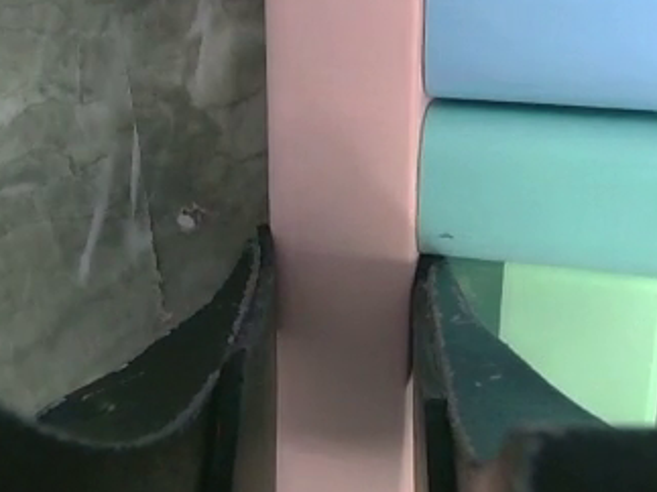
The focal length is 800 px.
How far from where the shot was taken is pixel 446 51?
0.399ft

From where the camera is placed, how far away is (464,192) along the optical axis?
13.0 centimetres

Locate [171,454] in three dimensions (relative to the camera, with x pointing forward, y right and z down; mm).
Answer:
(66, -12, 16)

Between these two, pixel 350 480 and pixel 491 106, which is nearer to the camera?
pixel 491 106

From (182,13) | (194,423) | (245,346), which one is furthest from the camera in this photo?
(182,13)

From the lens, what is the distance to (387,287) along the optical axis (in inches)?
5.47

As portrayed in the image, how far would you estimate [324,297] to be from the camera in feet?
0.47

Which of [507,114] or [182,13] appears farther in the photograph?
[182,13]

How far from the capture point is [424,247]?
0.450 ft

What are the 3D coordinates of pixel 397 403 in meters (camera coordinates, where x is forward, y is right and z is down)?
(0.150, 0.013, 0.029)

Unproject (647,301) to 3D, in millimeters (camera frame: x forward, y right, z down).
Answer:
(140, 57, 10)

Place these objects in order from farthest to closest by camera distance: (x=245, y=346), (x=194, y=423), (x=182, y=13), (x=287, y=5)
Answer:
(x=182, y=13) → (x=287, y=5) → (x=245, y=346) → (x=194, y=423)

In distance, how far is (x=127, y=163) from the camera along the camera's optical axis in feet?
0.50

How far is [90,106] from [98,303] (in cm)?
3.9

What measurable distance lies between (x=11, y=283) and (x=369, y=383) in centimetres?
6.7

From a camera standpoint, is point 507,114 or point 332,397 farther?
point 332,397

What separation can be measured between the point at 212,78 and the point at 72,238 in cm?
4.0

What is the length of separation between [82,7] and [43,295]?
0.05m

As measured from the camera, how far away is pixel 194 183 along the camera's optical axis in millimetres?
162

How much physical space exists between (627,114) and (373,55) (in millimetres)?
43

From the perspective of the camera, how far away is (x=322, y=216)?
13.6cm

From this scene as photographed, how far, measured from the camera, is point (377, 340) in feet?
0.47

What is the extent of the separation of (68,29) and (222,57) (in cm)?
3.0
